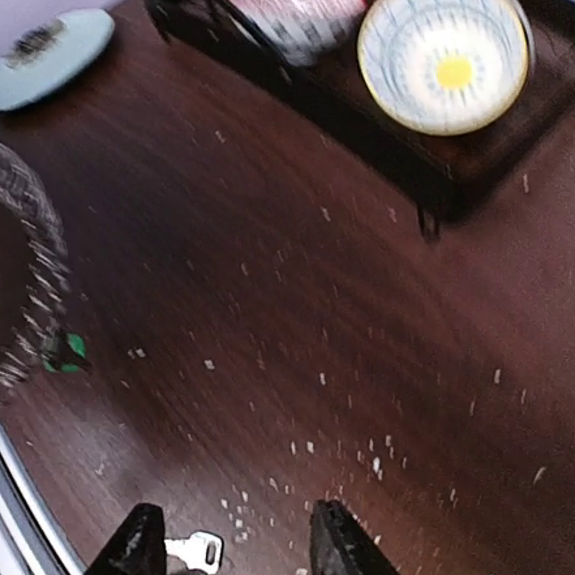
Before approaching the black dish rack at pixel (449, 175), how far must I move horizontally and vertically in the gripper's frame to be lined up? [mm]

115 mm right and 57 mm up

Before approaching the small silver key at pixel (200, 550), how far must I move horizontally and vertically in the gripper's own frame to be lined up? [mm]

20 mm left and 149 mm down

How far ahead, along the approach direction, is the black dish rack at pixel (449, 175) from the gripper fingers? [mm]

155 mm

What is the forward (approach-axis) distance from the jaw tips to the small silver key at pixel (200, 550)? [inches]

3.4 in

